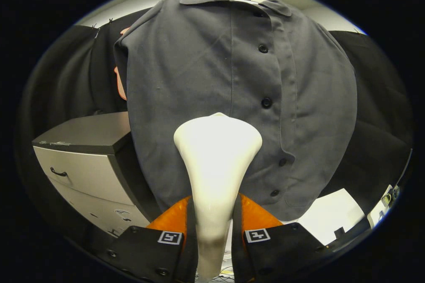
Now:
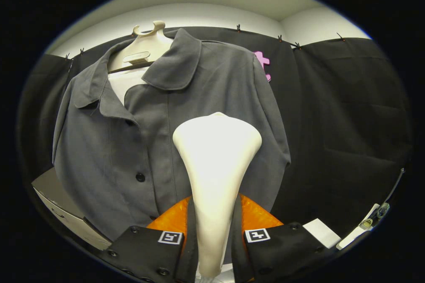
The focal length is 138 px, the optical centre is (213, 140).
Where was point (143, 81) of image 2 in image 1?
[261, 4]
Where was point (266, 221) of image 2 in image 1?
on the gripper
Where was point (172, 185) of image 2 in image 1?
[294, 65]
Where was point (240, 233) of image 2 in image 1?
on the gripper
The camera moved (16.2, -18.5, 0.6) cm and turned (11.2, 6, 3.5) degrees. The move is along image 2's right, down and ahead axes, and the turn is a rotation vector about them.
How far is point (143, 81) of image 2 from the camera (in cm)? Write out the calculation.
Same point in image 1: (261, 4)
Lens distortion: too large to triangulate
Estimated depth ≈ 16.1 cm
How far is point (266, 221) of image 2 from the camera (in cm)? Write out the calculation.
Same point in image 1: it moves with the camera, so can't triangulate
Estimated depth ≈ 7.7 cm
